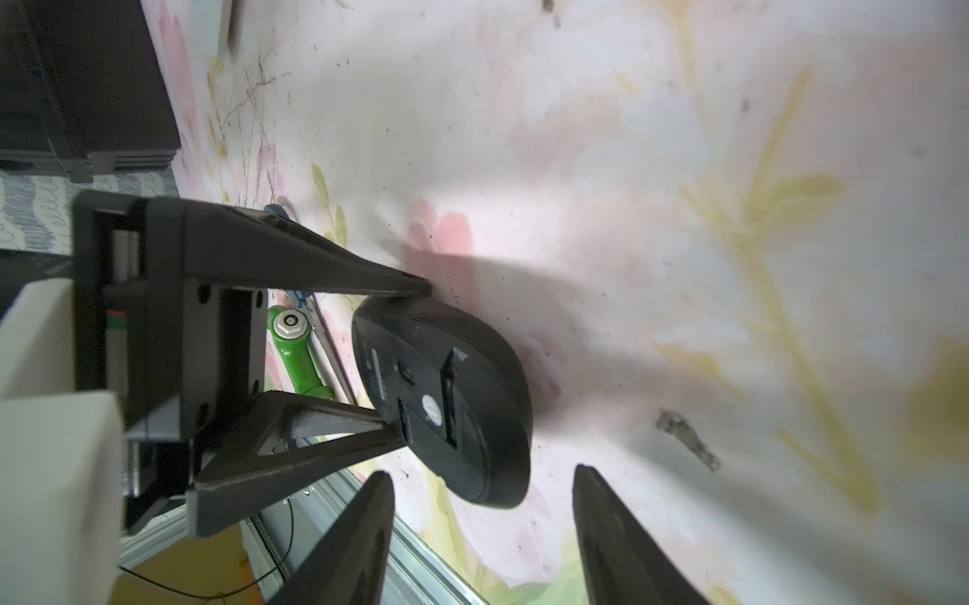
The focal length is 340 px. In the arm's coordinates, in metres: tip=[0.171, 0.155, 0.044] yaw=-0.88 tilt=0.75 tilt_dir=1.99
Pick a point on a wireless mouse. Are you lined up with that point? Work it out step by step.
Wireless mouse: pixel (483, 387)
Going straight down, the gripper lands at: (505, 466)
Error right in the picture ≈ -0.008 m
Error up in the picture ≈ 0.023 m
Picture right, in the arm's axes = (cos(yaw), sin(yaw)) = (cos(-0.88), sin(-0.88)) = (0.637, -0.771)
Picture up, in the arm's axes = (-sin(yaw), cos(yaw)) = (0.771, 0.637)
Move = error right · picture right + error up · picture up = -0.008 · (0.637, -0.771) + 0.023 · (0.771, 0.637) = (0.013, 0.021) m
New position = tip + move = (0.171, 0.155) + (0.013, 0.021) = (0.184, 0.176) m
Distance to move = √(0.013² + 0.021²) = 0.025 m
Lined up (within 0.02 m)? 0.025 ≥ 0.02, so no
